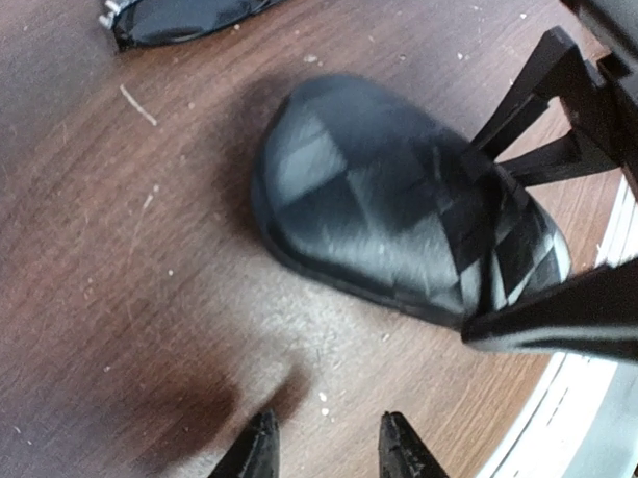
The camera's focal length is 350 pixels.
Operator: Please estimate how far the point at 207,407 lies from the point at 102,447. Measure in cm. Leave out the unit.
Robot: 4.1
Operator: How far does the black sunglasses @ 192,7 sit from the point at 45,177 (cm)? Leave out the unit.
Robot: 7.3
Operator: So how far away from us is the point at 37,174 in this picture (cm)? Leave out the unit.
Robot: 8.2
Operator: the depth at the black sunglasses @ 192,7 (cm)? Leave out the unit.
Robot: 9.6
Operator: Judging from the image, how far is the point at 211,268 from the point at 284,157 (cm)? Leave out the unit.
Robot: 4.2
